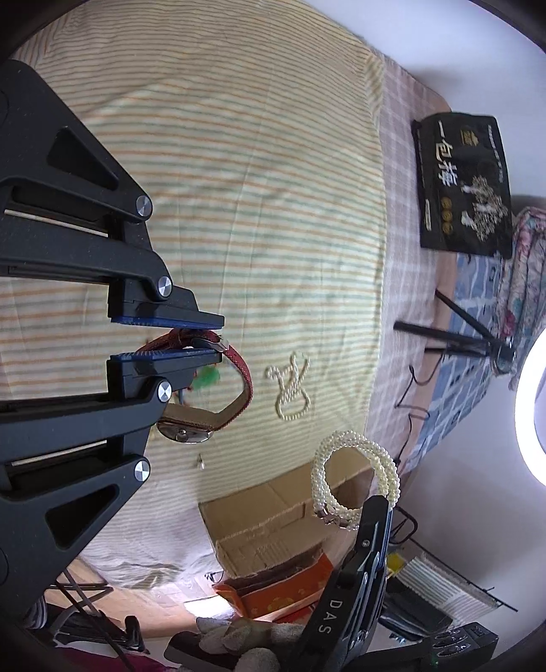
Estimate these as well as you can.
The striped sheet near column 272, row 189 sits 207 mm from the camera.
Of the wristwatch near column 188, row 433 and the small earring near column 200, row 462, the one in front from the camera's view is the wristwatch.
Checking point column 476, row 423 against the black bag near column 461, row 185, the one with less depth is the black bag near column 461, row 185.
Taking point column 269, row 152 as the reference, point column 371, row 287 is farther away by 116 mm.
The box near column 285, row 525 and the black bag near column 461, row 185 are 626 mm apart.
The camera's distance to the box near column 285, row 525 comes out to 375 mm.
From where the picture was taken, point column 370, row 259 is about 294 mm away.
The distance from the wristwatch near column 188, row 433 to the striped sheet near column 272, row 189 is 207 mm.
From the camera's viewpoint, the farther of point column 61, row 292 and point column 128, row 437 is point column 61, row 292.
